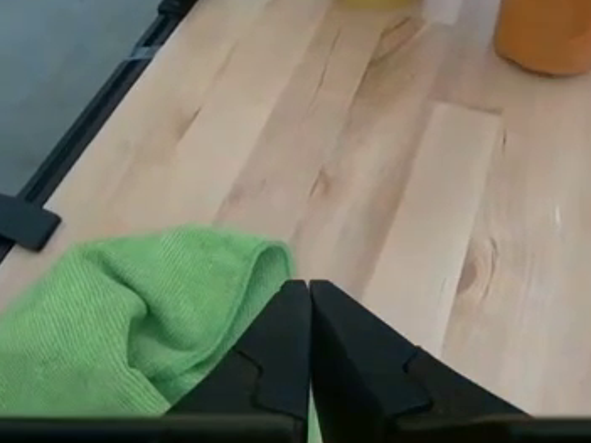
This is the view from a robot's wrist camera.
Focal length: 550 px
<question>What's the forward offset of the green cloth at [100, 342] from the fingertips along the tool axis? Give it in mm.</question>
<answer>104 mm</answer>
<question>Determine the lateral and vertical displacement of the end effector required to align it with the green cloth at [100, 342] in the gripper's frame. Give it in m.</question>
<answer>Left: 0.080 m, down: 0.081 m</answer>
